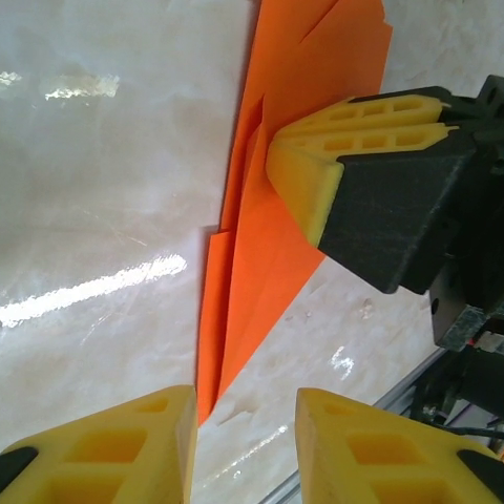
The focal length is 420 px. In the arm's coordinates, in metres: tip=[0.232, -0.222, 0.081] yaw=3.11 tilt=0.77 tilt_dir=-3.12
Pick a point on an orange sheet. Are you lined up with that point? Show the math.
Orange sheet: at (319, 49)
Going straight down, the gripper lands at: (106, 297)
Offset right in the picture ≈ 0.101 m
Offset up in the picture ≈ 0.078 m
Picture right, in the arm's axes = (cos(yaw), sin(yaw)) = (cos(3.11), sin(3.11)) = (-1.000, 0.032)
Picture up, in the arm's axes = (-sin(yaw), cos(yaw)) = (-0.032, -1.000)
Move = offset right × picture right + offset up × picture up = 0.101 × (-1.000, 0.032) + 0.078 × (-0.032, -1.000) = (-0.103, -0.075) m
New position = tip + move = (0.232, -0.222) + (-0.103, -0.075) = (0.129, -0.297) m
Distance to move = √((-0.103)² + (-0.075)²) = 0.127 m
Lined up (within 0.02 m)? 0.127 ≥ 0.02, so no
